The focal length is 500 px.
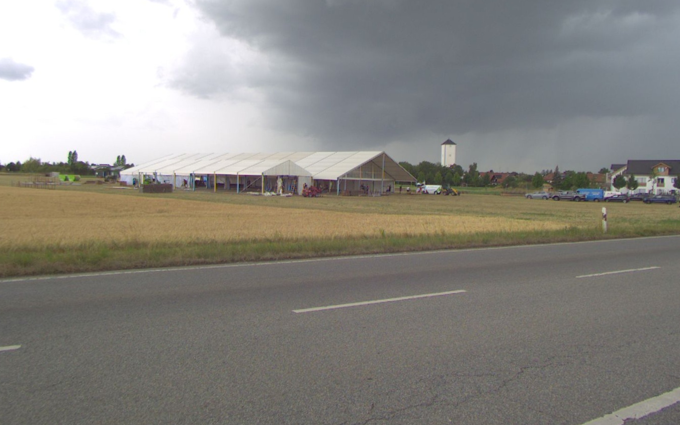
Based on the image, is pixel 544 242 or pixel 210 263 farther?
pixel 544 242

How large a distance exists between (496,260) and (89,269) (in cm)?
804

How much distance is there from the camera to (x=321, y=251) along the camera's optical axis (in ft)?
37.5

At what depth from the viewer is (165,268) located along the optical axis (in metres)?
8.62

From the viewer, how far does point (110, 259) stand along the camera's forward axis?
8.88m

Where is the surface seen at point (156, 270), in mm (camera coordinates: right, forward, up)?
(-3210, 8426, -972)

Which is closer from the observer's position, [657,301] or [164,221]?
[657,301]

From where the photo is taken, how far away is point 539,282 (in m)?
8.23

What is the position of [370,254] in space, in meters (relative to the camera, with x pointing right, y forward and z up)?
(0.67, 11.39, -0.90)

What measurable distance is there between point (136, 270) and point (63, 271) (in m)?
1.22

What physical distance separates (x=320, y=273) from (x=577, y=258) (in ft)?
20.8

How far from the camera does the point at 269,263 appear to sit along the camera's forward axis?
9.47m

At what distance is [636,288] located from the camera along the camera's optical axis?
8081mm

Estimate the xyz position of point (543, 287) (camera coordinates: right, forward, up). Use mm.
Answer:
(3074, 7925, -1093)

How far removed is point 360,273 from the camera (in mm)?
8707

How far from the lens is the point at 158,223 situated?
641 inches

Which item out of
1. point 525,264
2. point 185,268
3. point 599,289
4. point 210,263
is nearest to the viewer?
point 599,289

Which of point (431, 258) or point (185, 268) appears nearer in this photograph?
point (185, 268)

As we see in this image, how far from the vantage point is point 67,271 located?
813 centimetres

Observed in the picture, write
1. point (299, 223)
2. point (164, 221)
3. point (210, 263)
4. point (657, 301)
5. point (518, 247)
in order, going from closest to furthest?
point (657, 301) → point (210, 263) → point (518, 247) → point (164, 221) → point (299, 223)

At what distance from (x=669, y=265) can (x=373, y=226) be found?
9272mm

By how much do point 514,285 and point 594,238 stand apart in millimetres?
10093

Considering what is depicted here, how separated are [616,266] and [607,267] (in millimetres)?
244
